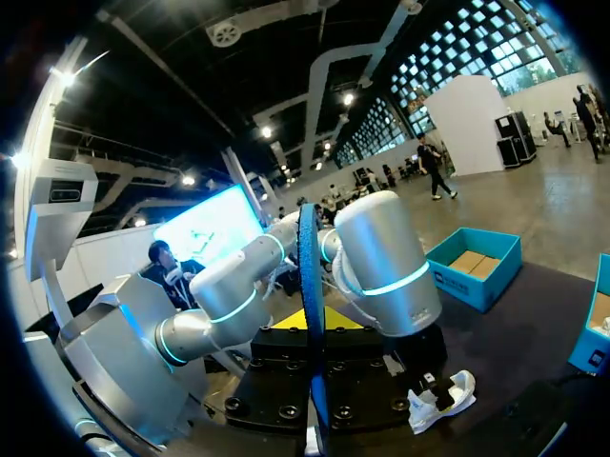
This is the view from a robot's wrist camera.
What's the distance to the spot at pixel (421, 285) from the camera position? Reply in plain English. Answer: Depth: 8.1 inches.
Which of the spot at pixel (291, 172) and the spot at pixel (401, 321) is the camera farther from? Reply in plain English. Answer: The spot at pixel (291, 172) is the farther one.
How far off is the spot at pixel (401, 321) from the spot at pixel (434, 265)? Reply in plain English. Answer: 25.1 inches or so.
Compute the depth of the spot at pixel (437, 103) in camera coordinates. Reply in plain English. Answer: 166.7 inches from the camera.
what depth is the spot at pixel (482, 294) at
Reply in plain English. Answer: Close to 18.3 inches.
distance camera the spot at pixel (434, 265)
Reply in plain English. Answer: Somewhere near 28.4 inches.
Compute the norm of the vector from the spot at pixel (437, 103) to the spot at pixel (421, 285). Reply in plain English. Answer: approx 259.0 inches
